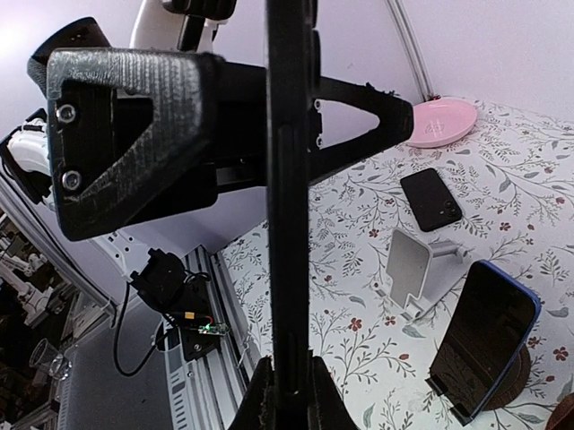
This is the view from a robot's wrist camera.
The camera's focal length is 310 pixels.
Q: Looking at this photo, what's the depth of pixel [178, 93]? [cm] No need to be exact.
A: ~5 cm.
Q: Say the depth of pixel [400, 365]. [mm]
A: ~297 mm.
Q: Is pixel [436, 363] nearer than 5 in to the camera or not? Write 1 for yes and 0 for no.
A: 0
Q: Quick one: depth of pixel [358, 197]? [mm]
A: ~569 mm.
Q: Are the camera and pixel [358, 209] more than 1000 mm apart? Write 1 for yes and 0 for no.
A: 0
